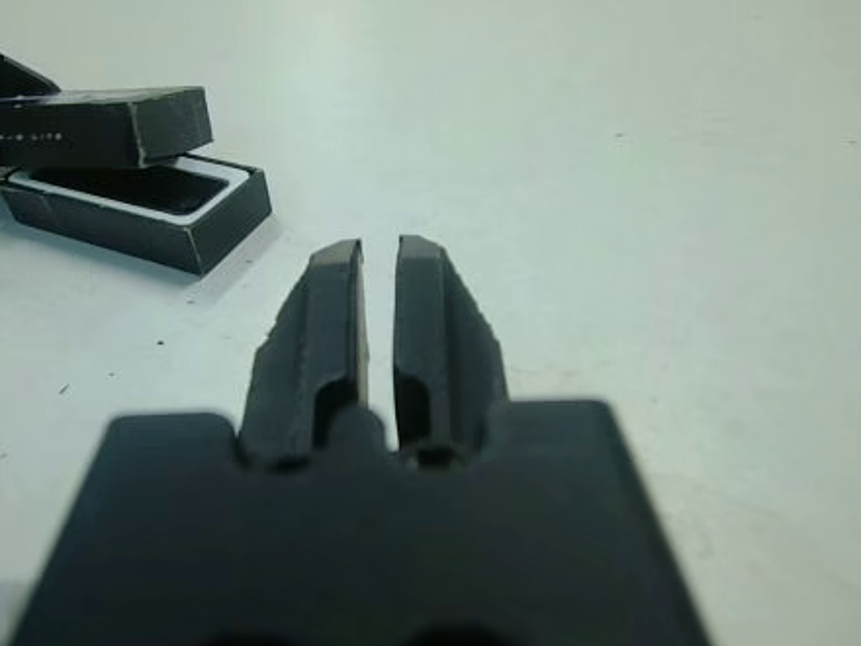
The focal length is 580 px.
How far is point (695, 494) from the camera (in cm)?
14.7
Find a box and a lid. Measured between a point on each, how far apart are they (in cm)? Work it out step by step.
Box: pixel (151, 218), depth ≈ 21.8 cm
Lid: pixel (92, 124), depth ≈ 23.2 cm
Difference across the image ≈ 4.8 cm
Depth difference = 23.2 − 21.8 = 1.4 cm
Distance = √(difference across the image² + depth difference²) = √(4.8² + 1.4²) = 5.0 cm
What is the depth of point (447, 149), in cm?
29.0
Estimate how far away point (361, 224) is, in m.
0.247
